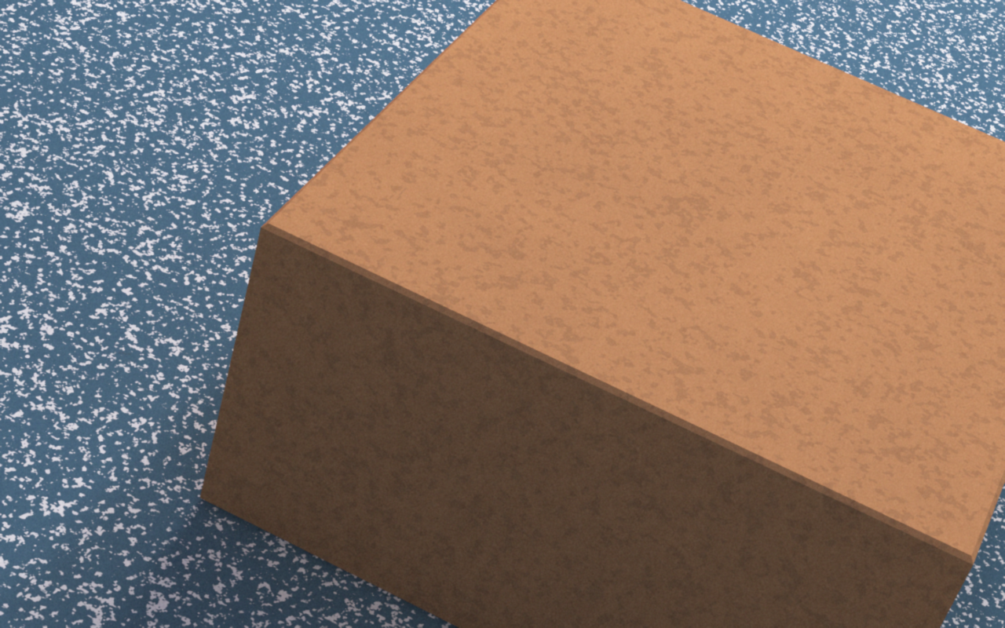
**Question:** Is it more than 10 in from the camera to pixel (874, 77)? Format: JSON
**Answer:** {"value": true}

**Question:** how about pixel (439, 429), is it farther than 23 in from the camera
Format: JSON
**Answer:** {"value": false}

**Question:** What is the depth value of pixel (878, 341)? (Unit: inches) Format: JSON
**Answer:** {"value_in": 14.7}

**Question:** Length of the straight line joining pixel (874, 77) and pixel (834, 136)? (Unit: inches) Format: JSON
**Answer:** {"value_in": 6.3}

**Question:** I'd like the distance from the camera to pixel (280, 223). (Unit: inches) Format: JSON
**Answer:** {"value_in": 14.0}

**Question:** Which is further off, pixel (834, 136) or pixel (478, 359)? Format: JSON
**Answer:** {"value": "pixel (834, 136)"}

